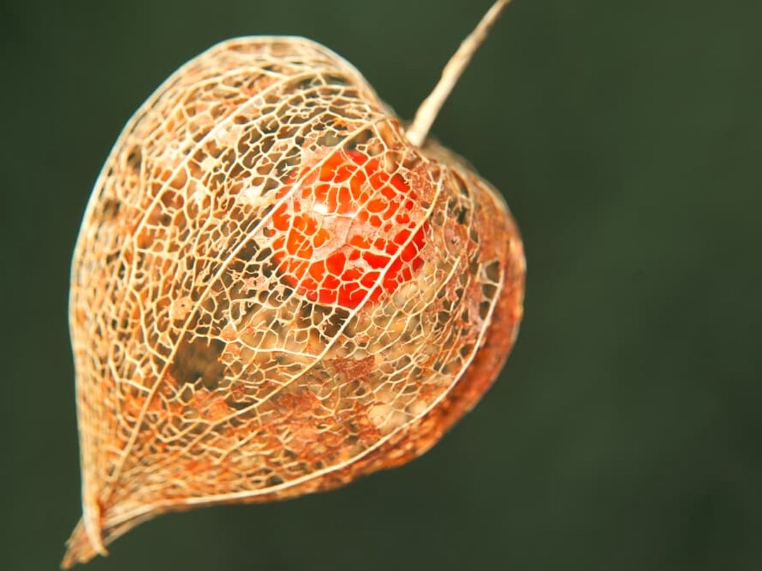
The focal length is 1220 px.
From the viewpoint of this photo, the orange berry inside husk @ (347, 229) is 105 millimeters away.
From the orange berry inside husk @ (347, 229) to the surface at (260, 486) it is 27 millimeters.
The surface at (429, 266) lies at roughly 109 millimeters from the camera.
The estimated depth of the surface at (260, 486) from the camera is 114 millimeters.
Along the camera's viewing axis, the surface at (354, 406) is 110 millimeters out.
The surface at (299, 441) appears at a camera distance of 111 millimeters.
